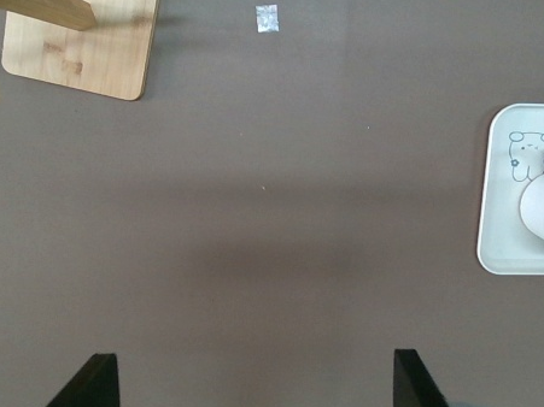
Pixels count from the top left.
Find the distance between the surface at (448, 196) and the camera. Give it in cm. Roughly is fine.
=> Roughly 58 centimetres from the viewpoint.
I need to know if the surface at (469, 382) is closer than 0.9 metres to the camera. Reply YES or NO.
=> YES.
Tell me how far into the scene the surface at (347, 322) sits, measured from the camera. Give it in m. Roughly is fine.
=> Estimated at 0.62 metres.
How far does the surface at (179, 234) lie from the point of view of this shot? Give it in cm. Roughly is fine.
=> Roughly 59 centimetres.
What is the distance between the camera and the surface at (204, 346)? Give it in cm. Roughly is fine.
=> 63 centimetres or so.
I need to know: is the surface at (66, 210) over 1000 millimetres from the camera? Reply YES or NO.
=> NO.
